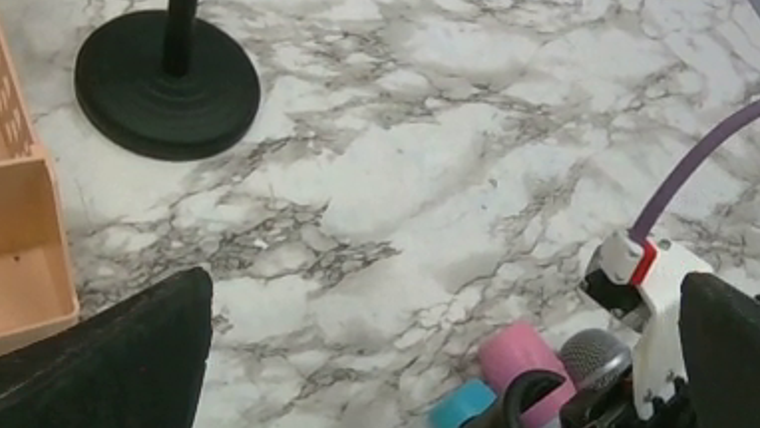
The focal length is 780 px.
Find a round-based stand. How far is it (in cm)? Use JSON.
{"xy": [162, 116], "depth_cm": 47.8}
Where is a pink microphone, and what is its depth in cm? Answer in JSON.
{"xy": [516, 351], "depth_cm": 47.3}
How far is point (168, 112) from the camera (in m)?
0.480
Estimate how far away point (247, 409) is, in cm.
42.5
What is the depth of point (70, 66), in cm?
48.5
